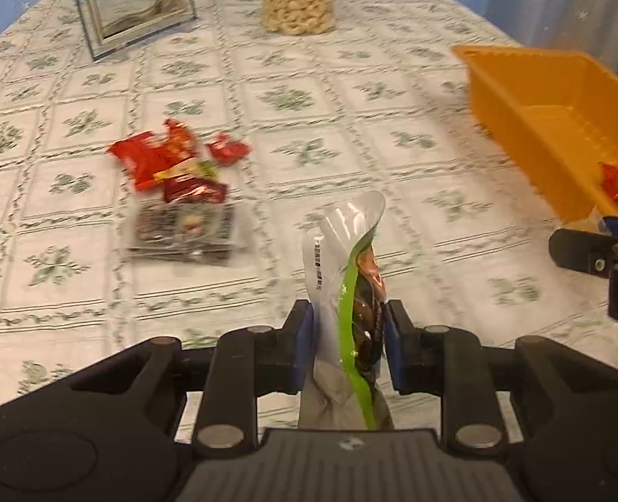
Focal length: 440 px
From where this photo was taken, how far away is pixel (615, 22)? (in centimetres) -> 95.0 centimetres.
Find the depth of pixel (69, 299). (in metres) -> 0.257 metres.
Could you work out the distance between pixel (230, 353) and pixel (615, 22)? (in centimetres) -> 143.9 centimetres.
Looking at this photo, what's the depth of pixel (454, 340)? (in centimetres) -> 9.6 centimetres.
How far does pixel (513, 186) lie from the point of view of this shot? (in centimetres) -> 35.0 centimetres.
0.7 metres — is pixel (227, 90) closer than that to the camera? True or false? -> True.
